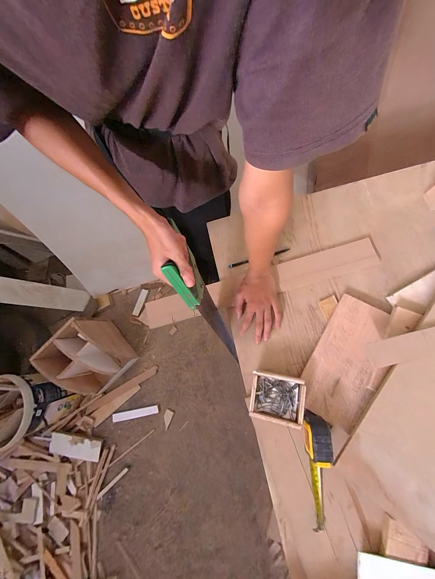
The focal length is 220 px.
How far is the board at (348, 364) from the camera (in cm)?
49.5
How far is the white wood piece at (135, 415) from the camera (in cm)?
126.7
